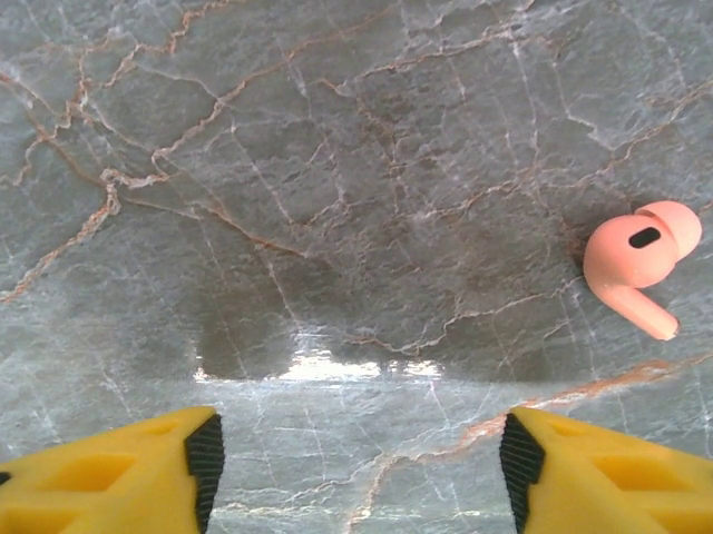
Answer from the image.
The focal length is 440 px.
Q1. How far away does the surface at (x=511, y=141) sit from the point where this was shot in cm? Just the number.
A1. 9

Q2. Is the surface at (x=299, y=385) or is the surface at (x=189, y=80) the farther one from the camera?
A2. surface at (x=299, y=385)

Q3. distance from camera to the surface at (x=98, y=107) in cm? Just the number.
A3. 9

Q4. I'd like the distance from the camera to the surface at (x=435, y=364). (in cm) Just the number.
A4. 11

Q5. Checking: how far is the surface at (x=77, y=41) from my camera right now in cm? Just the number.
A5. 8

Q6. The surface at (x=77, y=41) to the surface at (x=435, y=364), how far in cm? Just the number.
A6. 10

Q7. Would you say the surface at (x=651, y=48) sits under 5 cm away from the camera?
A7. No

